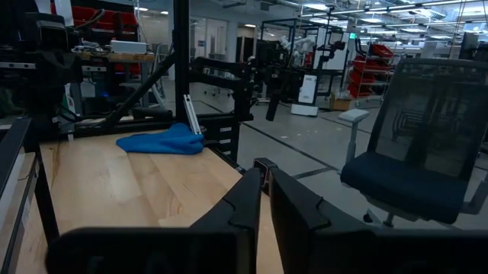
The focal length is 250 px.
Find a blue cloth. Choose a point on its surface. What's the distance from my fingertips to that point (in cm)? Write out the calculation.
Where the fingertips would meet: at (268, 182), depth ≈ 11.0 cm
Blue cloth: at (162, 142), depth ≈ 63.5 cm
Forward = object depth - fingertip depth = 63.5 - 11.0 = 52.5 cm
Right of the fingertips ≈ -22.4 cm
Down from the fingertips ≈ -1.1 cm
Total distance = √(forward² + right² + down²) = √(52.5² + (-22.4)² + (-1.1)²) = 57.1 cm
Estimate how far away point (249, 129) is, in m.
3.844
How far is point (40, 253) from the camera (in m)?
0.296
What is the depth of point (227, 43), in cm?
498.9
